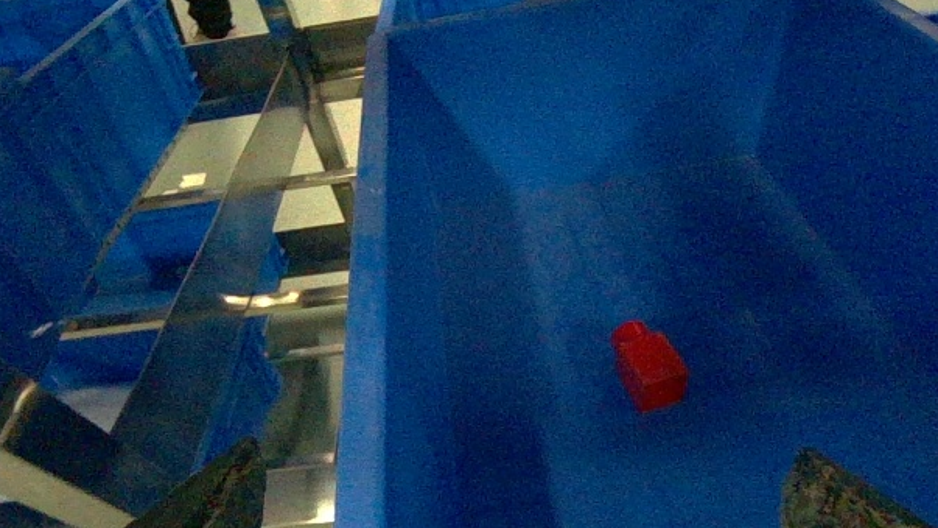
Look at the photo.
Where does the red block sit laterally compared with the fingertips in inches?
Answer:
That's 4.2 in to the right.
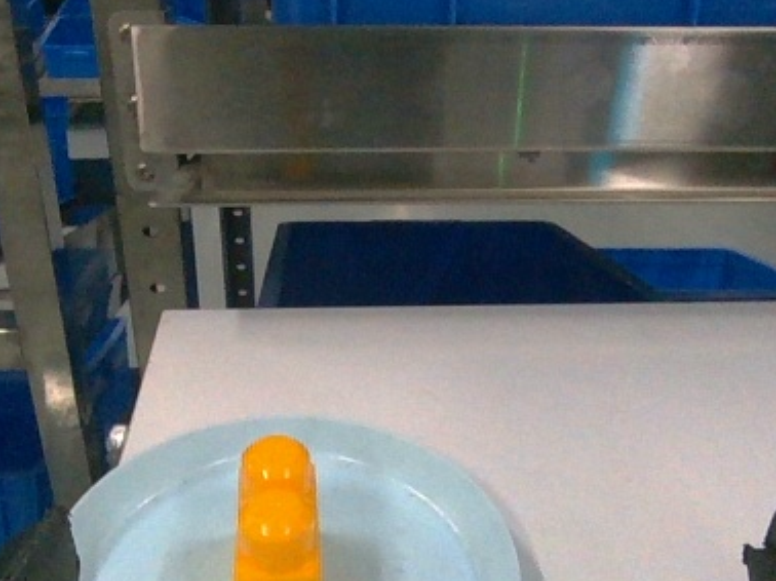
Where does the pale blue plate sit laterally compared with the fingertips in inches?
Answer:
That's 1.1 in to the right.
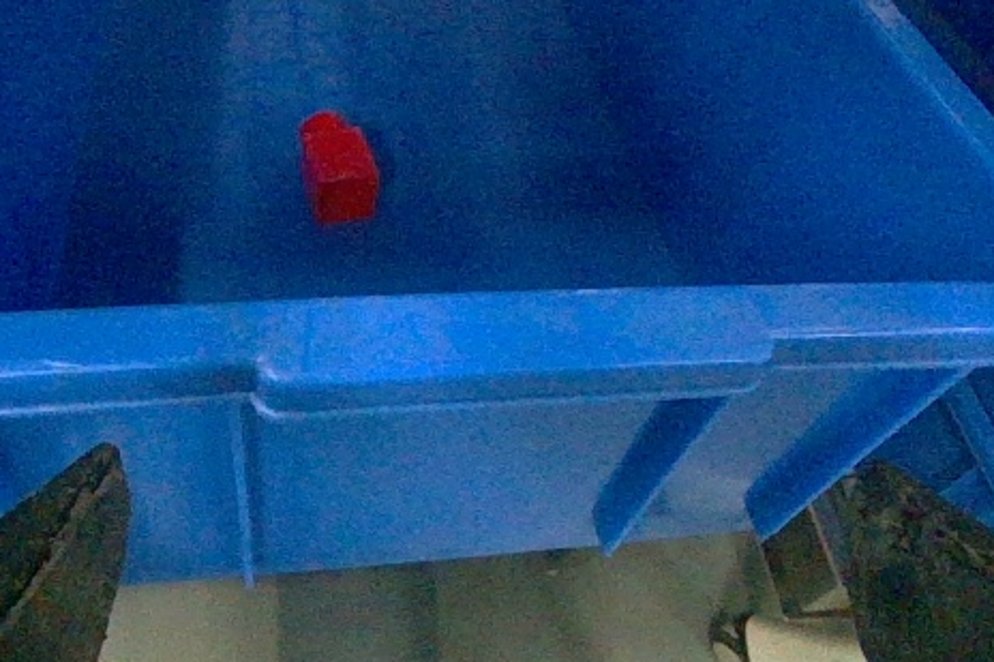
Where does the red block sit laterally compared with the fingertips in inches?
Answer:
That's 1.8 in to the left.
